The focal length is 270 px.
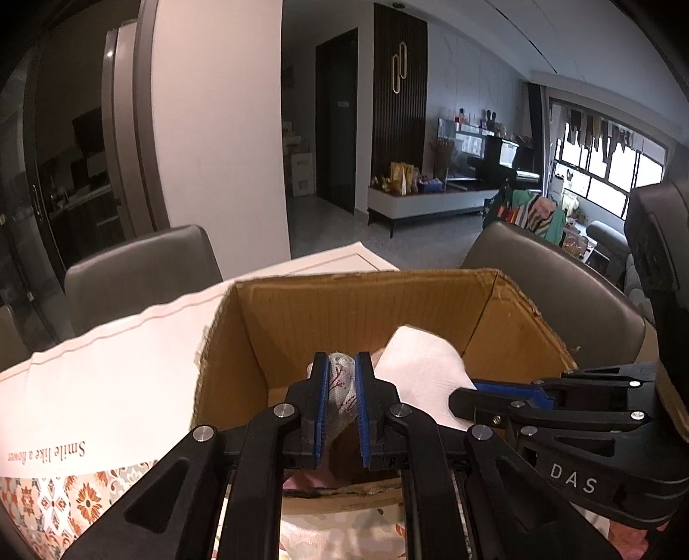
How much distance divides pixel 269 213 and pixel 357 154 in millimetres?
1532

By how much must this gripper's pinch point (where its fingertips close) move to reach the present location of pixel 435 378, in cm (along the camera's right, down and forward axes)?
(5.9, 1.8, 2.3)

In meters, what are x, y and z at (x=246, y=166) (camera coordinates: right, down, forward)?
(-0.429, -0.575, 1.050)

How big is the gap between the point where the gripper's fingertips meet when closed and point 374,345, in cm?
11.7

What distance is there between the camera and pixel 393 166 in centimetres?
209.7

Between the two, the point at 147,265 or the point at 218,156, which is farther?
the point at 218,156

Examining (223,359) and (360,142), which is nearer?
(223,359)

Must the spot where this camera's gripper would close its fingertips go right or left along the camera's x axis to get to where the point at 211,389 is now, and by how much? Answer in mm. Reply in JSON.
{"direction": "left", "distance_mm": 74}

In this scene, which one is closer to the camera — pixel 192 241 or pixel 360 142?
pixel 192 241

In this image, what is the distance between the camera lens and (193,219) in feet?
3.436

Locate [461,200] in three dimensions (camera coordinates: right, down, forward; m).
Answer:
(1.268, -0.973, 2.472)

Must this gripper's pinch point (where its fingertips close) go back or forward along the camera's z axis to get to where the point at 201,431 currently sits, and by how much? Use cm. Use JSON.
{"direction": "back", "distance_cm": 6.7}

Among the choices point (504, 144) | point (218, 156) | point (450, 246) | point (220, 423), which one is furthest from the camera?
point (504, 144)

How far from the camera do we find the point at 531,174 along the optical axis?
109.73 inches

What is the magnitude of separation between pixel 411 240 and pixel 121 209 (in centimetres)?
218.0

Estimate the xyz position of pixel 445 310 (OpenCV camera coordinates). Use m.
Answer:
(0.094, 0.015, 0.227)

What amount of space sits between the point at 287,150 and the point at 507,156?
3.032m

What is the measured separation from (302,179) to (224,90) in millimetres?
2472

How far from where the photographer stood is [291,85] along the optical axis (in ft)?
9.227

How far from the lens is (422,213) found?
227.6 centimetres

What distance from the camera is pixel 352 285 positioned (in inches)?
7.89

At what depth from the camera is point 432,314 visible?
8.96 inches

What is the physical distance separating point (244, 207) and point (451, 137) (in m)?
2.408

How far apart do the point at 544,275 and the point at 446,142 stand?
2.573m

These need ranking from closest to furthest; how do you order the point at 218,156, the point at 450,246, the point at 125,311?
the point at 125,311 < the point at 218,156 < the point at 450,246

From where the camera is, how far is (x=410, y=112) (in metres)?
2.039

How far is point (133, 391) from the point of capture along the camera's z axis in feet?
0.834
